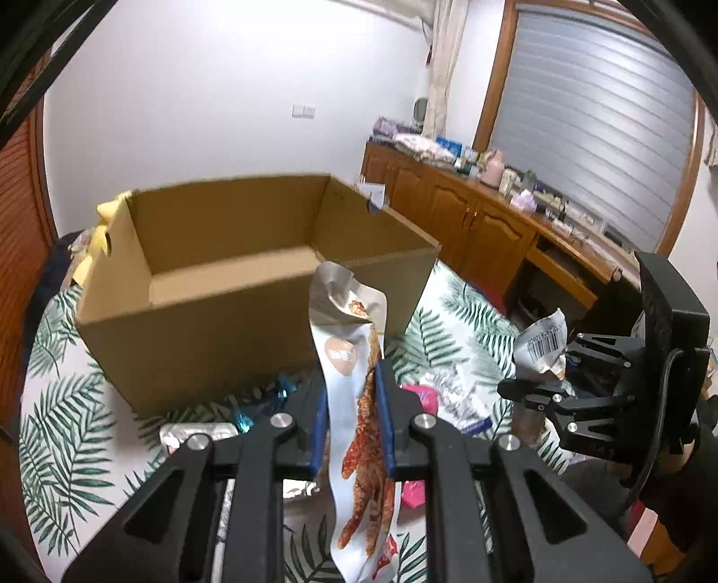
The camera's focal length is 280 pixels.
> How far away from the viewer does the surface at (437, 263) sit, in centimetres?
50.3 centimetres
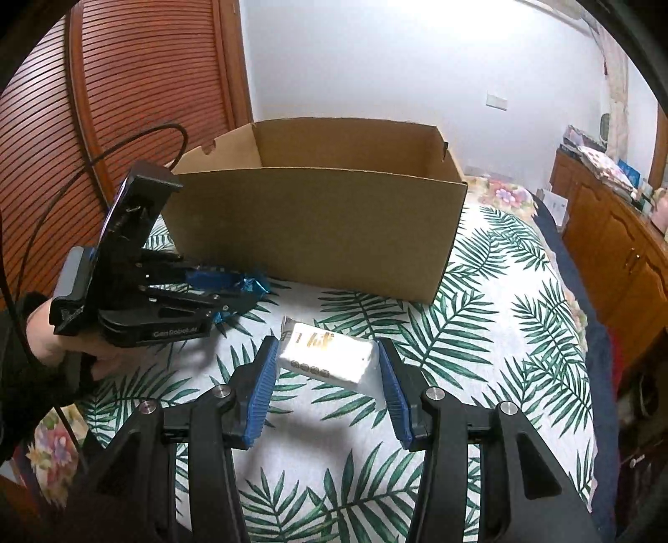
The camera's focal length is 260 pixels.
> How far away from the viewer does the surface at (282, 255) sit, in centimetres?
24.1 centimetres
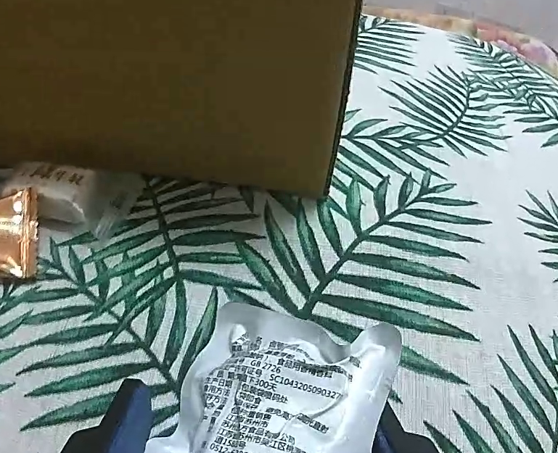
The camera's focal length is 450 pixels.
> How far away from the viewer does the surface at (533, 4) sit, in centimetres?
163.0 centimetres
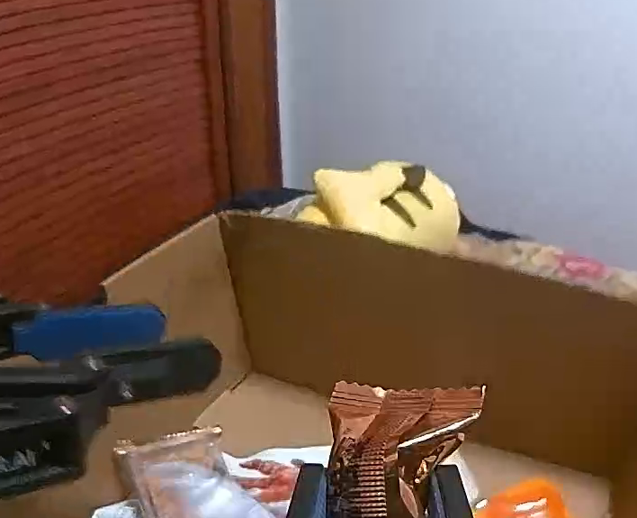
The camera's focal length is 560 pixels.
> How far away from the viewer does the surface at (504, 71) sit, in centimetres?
177.5 centimetres
